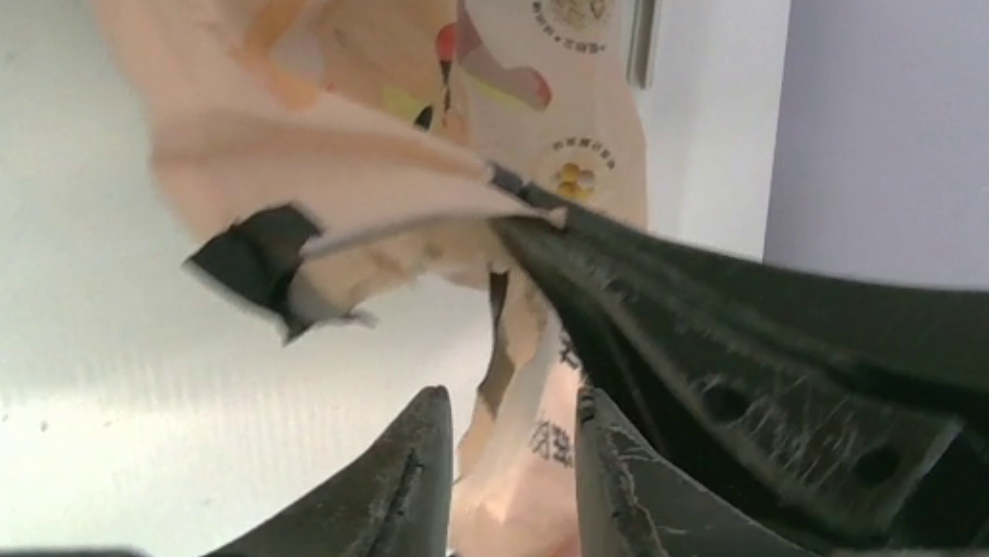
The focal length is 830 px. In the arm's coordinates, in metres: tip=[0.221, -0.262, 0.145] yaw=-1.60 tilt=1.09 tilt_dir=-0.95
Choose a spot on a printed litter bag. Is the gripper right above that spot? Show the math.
Printed litter bag: at (338, 43)
Going straight down, the gripper lands at: (512, 402)
Error right in the picture ~ 0.056 m, ignoring height (the point only appears left of the landing spot because of the viewpoint)
Error up in the picture ~ 0.062 m
Picture right, in the arm's axes = (cos(yaw), sin(yaw)) = (cos(-1.60), sin(-1.60)) = (-0.029, -1.000)
Picture up, in the arm's axes = (-sin(yaw), cos(yaw)) = (1.000, -0.029)
Move = error right * picture right + error up * picture up = 0.056 * (-0.029, -1.000) + 0.062 * (1.000, -0.029) = (0.060, -0.058) m
New position = tip + move = (0.221, -0.262) + (0.060, -0.058) = (0.281, -0.320) m
Length of the move = sqrt(0.060**2 + (-0.058)**2) = 0.083 m
Lined up (within 0.02 m)? 0.083 >= 0.02, so no
